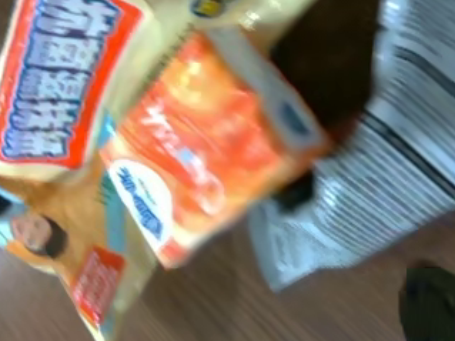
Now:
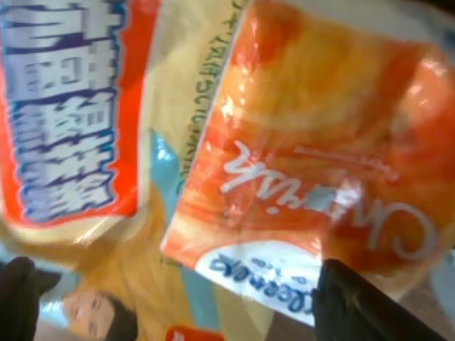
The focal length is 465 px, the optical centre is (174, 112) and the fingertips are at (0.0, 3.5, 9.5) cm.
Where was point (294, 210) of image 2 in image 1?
[170, 156]
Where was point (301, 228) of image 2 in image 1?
[169, 170]
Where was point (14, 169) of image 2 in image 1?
[8, 111]
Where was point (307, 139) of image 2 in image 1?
[190, 114]
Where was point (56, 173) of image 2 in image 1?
[34, 122]
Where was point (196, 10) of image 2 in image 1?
[156, 35]
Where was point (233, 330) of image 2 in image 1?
[132, 256]
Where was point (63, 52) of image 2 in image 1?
[68, 40]
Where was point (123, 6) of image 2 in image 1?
[113, 21]
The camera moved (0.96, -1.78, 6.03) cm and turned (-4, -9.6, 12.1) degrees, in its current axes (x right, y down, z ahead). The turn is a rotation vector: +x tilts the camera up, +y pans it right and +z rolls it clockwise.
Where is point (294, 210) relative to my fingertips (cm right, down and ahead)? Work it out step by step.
Same point in image 1: (170, 156)
Lens distortion: small
Without the rotation = (170, 156) rotated by (4, 9.6, -12.1) degrees = (254, 116)
Parallax in y = 116 - 210 = -94 px
Pixels from centre = 116 - 112 = 4 px
Depth = (focal length * move down - pixels from centre * move ahead) / parallax = (465 * (-1.78) - 4 * 6.03) / (-94) = (-827.7 - 24.12) / (-94) = -851.82 / (-94) = 9.1 cm
Right of the camera = (x - centre x) * depth / focal length = (294 - 174) * 9.1 / 465 = 2.3 cm
Down from the camera = (y - centre y) * depth / focal length = (210 - 112) * 9.1 / 465 = 1.9 cm
From the fingertips = (right, down, depth) - fingertips = (2.3, 1.9, 9.1) - (0.0, 3.5, 9.5) = (2.3, -1.6, -0.4) cm
Between the fingers? maybe
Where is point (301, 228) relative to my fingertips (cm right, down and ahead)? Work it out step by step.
Same point in image 1: (169, 170)
Lens distortion: small
Without the rotation = (169, 170) rotated by (4, 9.6, -12.1) degrees = (256, 130)
Parallax in y = 130 - 228 = -98 px
Pixels from centre = 130 - 112 = 18 px
Depth = (focal length * move down - pixels from centre * move ahead) / parallax = (465 * (-1.78) - 18 * 6.03) / (-98) = (-827.7 - 108.54) / (-98) = -936.24 / (-98) = 9.6 cm
Right of the camera = (x - centre x) * depth / focal length = (301 - 174) * 9.6 / 465 = 2.6 cm
Down from the camera = (y - centre y) * depth / focal length = (228 - 112) * 9.6 / 465 = 2.4 cm
From the fingertips = (right, down, depth) - fingertips = (2.6, 2.4, 9.6) - (0.0, 3.5, 9.5) = (2.6, -1.1, 0.1) cm
Between the fingers? maybe
